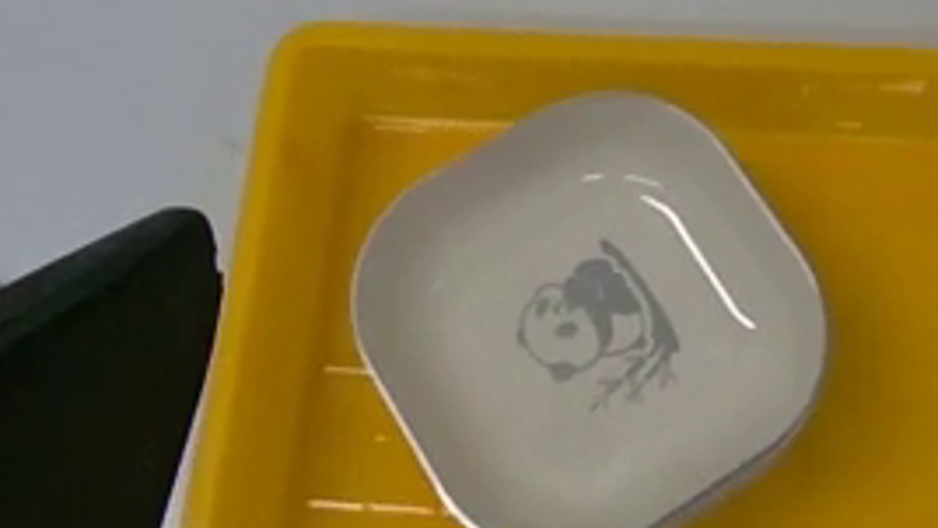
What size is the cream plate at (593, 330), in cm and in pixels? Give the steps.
Actual span ≈ 14.8 cm
Edge pixels: (415, 447), (765, 202)
Apparent span = sqrt((765 - 415)^2 + (447 - 202)^2) = 427 px
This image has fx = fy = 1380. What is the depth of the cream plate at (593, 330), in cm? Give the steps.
Depth = focal length * actual span / apparent span = 1380 * 14.8 / 427 = 47.8 cm
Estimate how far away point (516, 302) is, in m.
0.506
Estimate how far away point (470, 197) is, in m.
0.510
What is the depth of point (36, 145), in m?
0.580
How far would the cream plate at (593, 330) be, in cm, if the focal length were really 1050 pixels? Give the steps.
Depth = focal length * actual span / apparent span = 1050 * 14.8 / 427 = 36.4 cm
